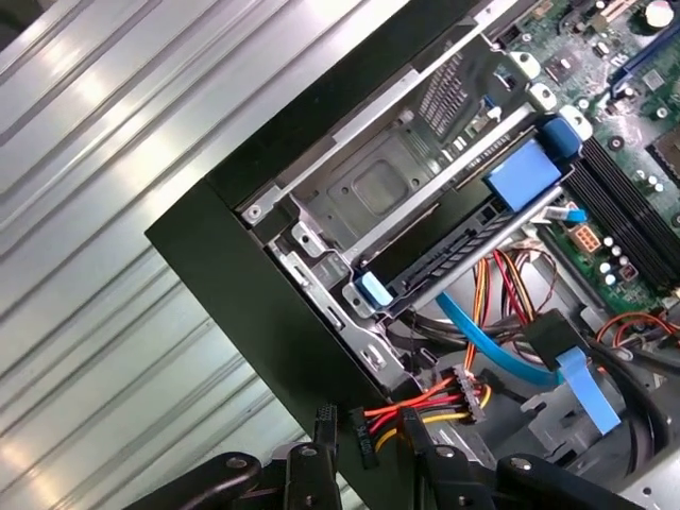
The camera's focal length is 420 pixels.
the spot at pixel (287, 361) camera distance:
0.175 m
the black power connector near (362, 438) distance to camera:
0.163 m
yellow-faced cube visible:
No
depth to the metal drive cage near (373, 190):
0.340 m
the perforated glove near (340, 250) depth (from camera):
No perforated glove in view
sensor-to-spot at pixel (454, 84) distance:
0.237 m
